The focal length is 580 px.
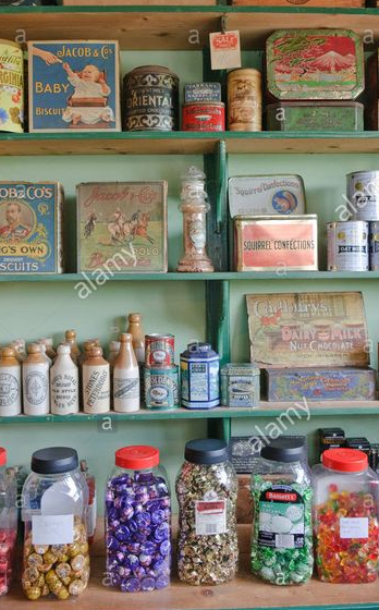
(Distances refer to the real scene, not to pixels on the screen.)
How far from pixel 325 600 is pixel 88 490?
0.68m

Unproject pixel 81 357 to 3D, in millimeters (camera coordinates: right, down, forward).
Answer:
(-338, 164, 1804)

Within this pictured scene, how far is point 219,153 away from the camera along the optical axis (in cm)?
170

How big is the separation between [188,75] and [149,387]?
100 cm

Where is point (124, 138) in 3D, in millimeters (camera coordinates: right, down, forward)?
(-185, -473, 1639)

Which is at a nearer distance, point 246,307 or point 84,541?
point 84,541

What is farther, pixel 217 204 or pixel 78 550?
pixel 217 204

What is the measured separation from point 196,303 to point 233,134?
1.79 feet

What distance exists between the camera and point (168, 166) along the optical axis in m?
1.86

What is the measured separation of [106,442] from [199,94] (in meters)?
1.13

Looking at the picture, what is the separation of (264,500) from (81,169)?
1138mm

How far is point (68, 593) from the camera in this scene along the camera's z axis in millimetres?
1423

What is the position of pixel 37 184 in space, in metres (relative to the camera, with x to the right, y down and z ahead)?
(-0.44, -0.35, 1.68)

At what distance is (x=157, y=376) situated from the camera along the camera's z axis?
5.45 feet

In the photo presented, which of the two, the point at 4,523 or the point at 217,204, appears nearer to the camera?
the point at 4,523

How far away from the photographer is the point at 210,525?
56.7 inches

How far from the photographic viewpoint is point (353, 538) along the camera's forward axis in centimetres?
146

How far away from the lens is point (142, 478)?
4.80ft

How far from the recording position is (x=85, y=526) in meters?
1.49

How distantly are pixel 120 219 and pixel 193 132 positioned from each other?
33cm

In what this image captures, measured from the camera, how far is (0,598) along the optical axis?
1434mm
